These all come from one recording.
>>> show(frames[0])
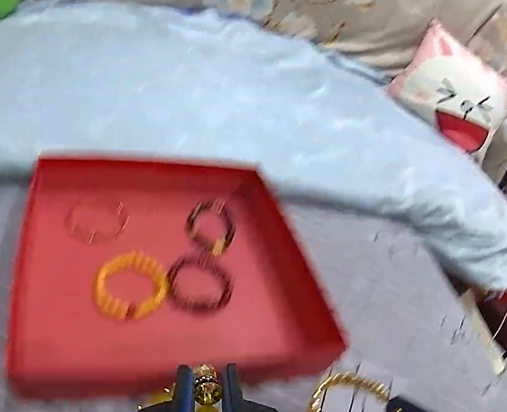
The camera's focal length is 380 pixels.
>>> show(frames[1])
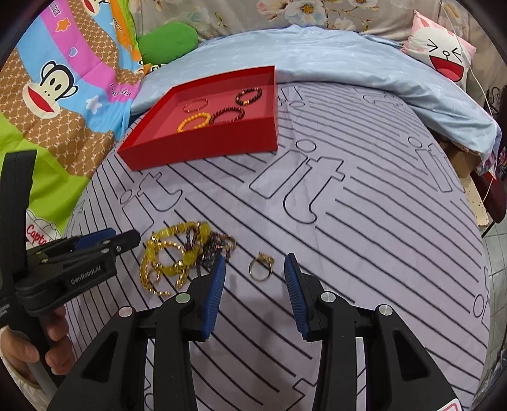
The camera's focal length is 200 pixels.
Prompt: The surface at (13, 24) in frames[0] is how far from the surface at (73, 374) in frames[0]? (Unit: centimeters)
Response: roughly 86.2 centimetres

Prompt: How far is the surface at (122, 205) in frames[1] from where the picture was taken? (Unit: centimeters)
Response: Depth: 24.3 centimetres.

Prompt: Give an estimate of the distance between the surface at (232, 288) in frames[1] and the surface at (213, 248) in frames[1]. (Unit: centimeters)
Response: Roughly 4.0 centimetres in a straight line.

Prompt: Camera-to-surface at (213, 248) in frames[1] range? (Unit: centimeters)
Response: 17.3 centimetres, roughly.

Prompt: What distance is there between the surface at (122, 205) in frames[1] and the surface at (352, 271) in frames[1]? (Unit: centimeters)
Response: About 30.1 centimetres, straight-line.

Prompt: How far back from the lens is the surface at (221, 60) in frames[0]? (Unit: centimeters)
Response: 78.5 centimetres, roughly.

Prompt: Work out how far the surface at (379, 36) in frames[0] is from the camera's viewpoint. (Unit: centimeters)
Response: The surface at (379, 36) in frames[0] sits about 114.7 centimetres away.

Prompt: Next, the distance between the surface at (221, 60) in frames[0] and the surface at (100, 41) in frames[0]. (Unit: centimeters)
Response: They're about 25.9 centimetres apart.

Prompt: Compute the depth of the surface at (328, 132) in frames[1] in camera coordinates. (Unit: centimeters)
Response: Roughly 23.9 centimetres.

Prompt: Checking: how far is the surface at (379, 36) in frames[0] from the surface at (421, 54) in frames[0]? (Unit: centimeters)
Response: Approximately 15.1 centimetres.

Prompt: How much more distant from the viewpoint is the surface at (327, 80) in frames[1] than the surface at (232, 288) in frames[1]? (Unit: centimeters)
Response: About 16.6 centimetres.

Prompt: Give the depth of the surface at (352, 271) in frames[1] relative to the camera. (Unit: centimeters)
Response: Its depth is about 14.4 centimetres.

